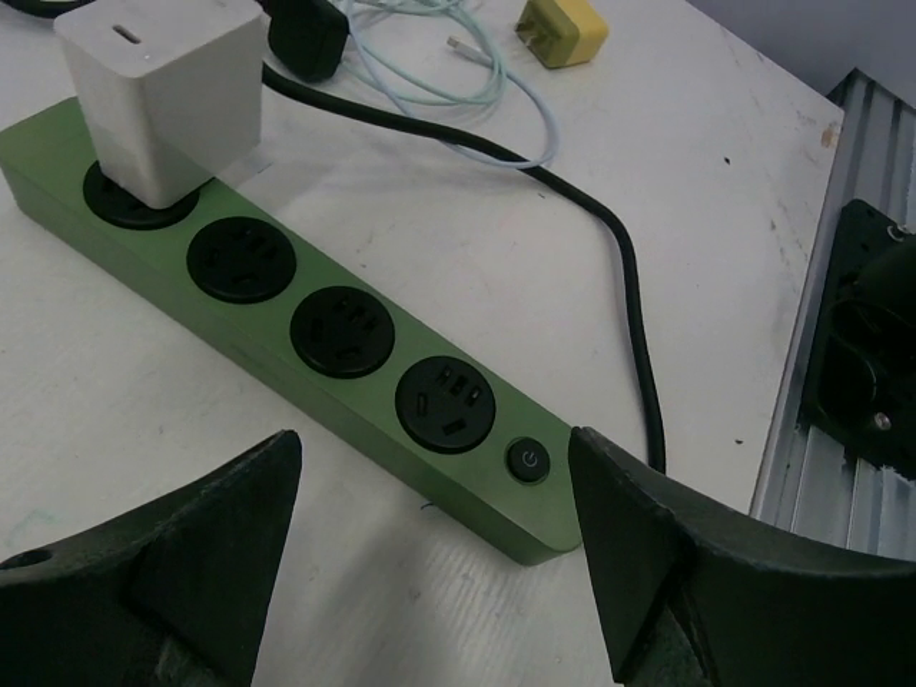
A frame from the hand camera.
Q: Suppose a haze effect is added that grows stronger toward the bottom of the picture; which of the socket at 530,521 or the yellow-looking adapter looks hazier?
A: The socket
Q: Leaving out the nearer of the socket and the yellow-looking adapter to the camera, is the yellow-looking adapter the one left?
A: Yes
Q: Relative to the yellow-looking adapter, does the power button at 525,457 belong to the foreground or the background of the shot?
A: The foreground
